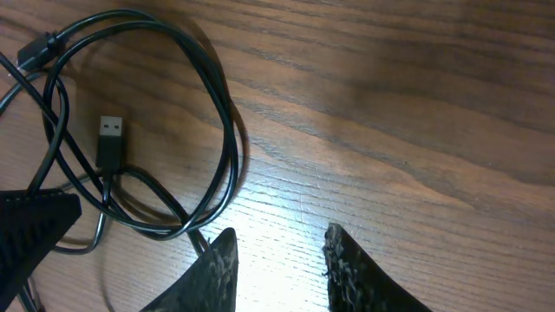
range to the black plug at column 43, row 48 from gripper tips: 8 inches.
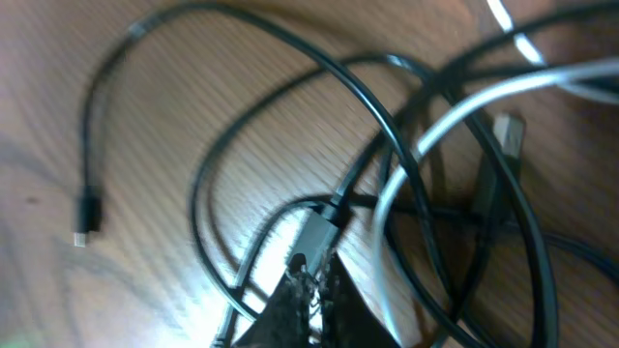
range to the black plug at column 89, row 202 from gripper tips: 6 inches.
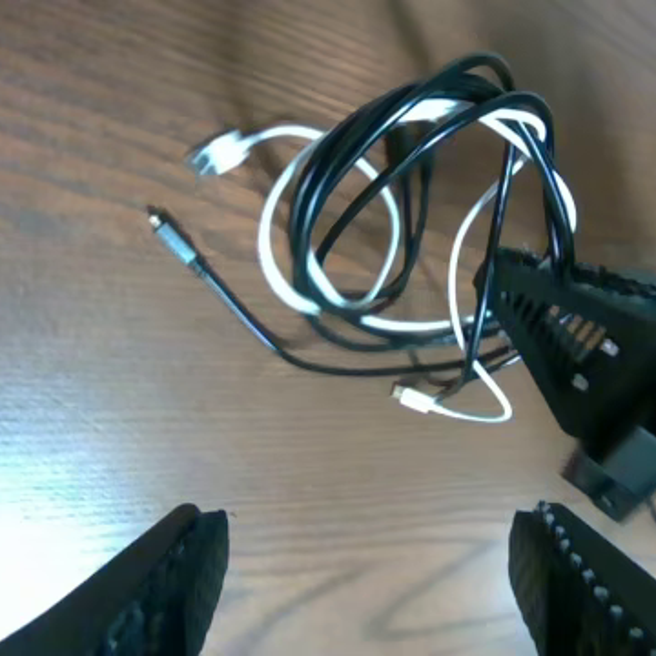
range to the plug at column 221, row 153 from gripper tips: 9 inches.
